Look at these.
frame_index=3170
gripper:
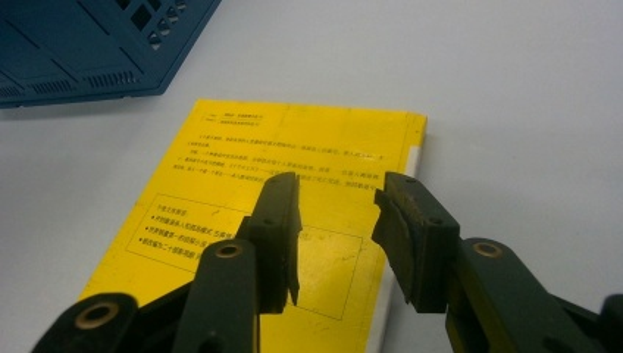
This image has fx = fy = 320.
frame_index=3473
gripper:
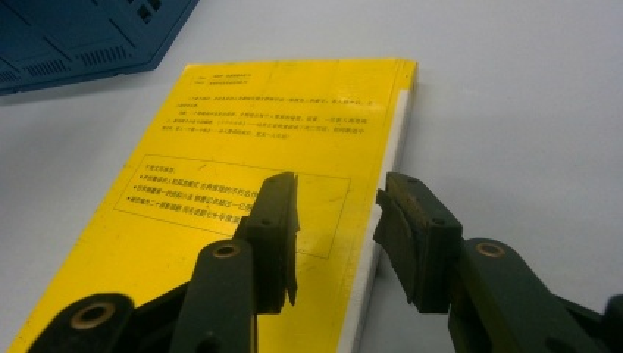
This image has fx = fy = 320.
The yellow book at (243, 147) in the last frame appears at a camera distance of 15.5 cm.
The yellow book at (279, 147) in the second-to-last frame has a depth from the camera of 17.0 cm.
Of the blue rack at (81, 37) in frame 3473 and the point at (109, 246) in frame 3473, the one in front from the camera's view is the point at (109, 246) in frame 3473.
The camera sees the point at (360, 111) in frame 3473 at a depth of 14.6 cm.
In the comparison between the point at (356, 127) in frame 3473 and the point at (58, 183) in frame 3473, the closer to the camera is the point at (356, 127) in frame 3473.
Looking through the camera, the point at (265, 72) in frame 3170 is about 24.3 cm away.
